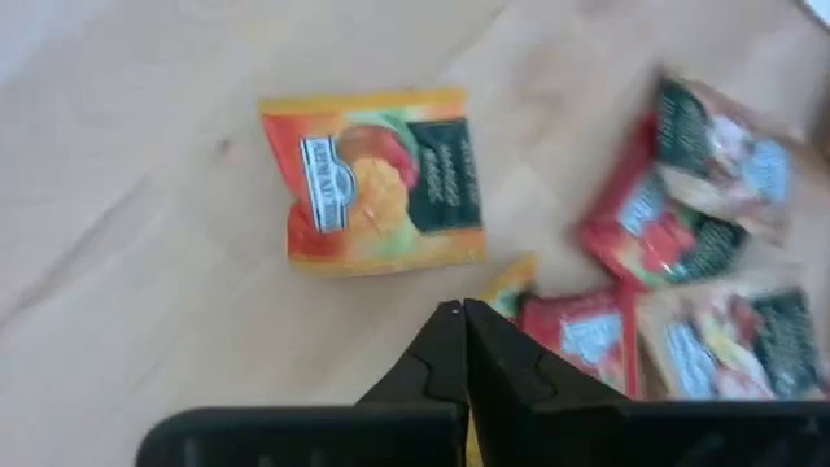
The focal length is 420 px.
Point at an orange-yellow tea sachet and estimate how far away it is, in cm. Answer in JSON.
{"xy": [372, 151], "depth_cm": 14.9}
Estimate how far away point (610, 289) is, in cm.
16.5
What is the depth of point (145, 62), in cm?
13.9
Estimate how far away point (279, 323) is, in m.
0.146
